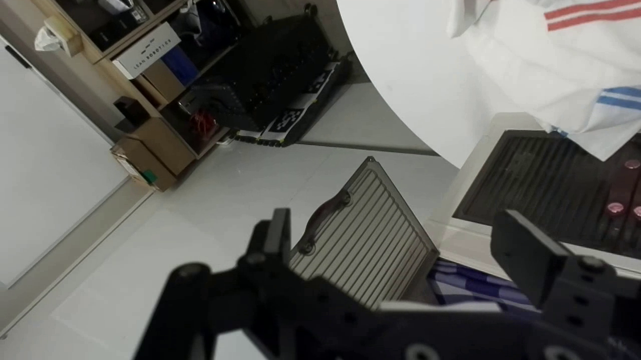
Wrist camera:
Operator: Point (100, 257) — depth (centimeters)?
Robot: 215.5 cm
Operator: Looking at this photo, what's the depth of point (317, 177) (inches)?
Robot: 60.9 in
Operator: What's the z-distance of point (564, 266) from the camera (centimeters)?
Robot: 11.6 cm
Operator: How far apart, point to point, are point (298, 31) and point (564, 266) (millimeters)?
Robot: 2055 mm
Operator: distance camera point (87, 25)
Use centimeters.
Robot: 206.0 cm
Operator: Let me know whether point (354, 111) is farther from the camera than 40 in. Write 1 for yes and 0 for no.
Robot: 1
